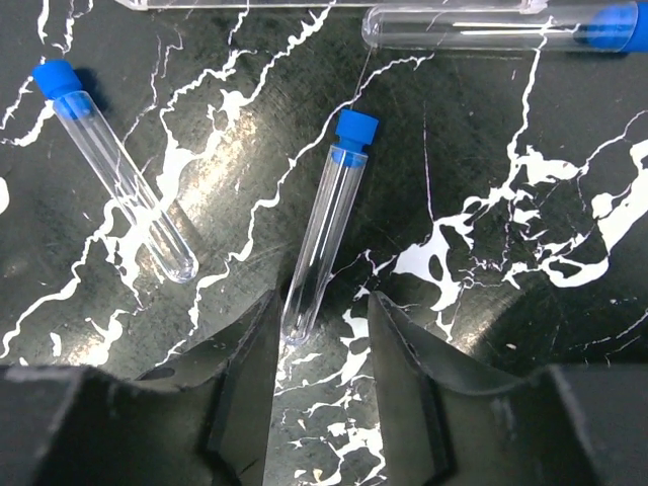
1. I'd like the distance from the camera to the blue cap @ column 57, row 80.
about 134 mm
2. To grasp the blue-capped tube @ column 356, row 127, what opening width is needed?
about 13 mm
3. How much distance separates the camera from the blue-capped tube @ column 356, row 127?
about 128 mm
